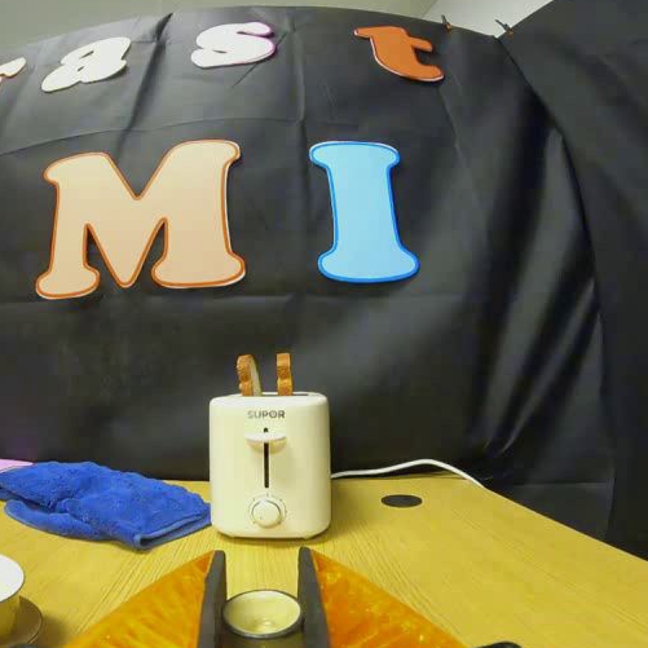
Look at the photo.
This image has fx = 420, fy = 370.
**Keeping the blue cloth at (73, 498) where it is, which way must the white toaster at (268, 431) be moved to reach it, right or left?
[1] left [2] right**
1

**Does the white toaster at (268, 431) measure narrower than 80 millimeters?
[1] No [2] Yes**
1

